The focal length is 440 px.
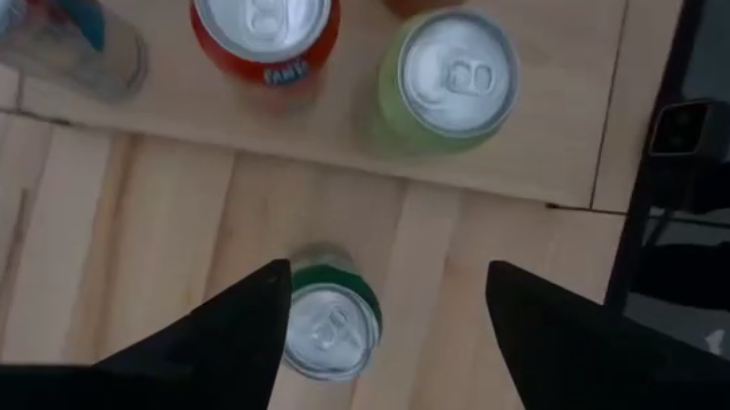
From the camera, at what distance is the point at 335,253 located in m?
0.349

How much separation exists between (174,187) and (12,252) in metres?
0.128

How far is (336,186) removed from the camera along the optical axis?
34.7 cm

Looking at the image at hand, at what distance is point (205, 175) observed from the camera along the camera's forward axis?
333 millimetres

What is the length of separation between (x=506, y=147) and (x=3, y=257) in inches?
15.13

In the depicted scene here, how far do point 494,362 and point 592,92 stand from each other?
23.1 centimetres

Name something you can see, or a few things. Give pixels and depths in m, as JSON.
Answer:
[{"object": "green canned beverage", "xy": [330, 327], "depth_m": 0.226}]

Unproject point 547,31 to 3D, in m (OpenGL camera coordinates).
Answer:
(0.135, 0.128, -0.324)

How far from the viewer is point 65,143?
318mm

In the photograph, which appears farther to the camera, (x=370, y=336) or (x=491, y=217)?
(x=491, y=217)

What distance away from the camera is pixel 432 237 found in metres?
0.359

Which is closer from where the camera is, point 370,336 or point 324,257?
point 370,336

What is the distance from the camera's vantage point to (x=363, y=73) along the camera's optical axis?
305mm

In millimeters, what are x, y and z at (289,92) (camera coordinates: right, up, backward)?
(-37, 56, -215)

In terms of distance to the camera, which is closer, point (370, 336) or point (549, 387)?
point (549, 387)

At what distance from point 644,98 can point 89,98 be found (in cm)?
43.4

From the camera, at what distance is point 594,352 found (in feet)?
0.225

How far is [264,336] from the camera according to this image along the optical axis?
0.271 ft
